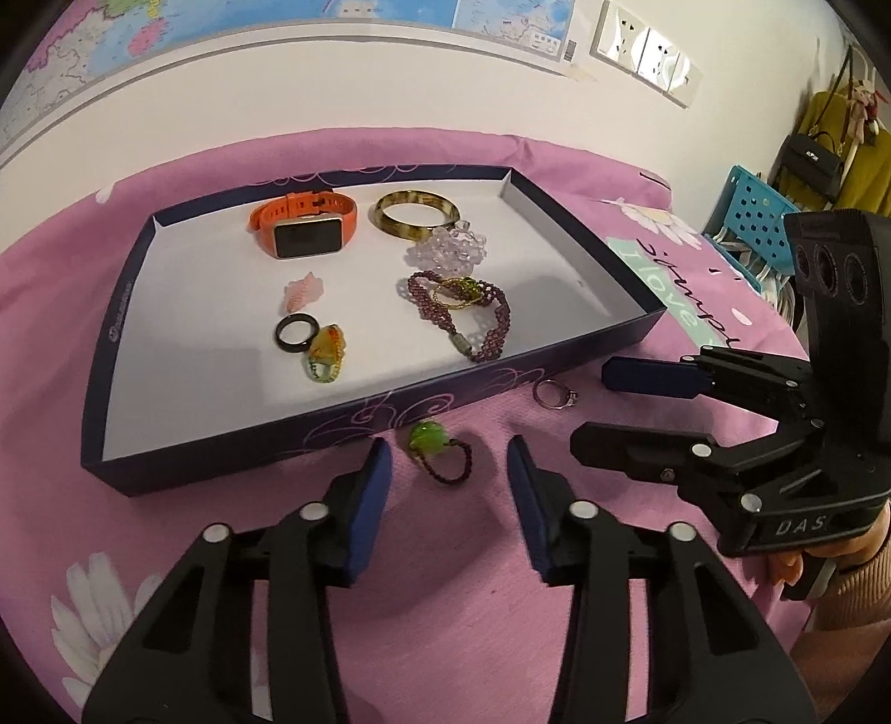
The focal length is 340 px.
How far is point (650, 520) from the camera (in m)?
0.13
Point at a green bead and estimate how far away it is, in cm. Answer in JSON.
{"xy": [428, 441], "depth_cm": 12.5}
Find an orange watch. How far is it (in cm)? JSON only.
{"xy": [298, 224], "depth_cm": 17.1}
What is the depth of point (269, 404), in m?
0.13
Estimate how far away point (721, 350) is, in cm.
15.0
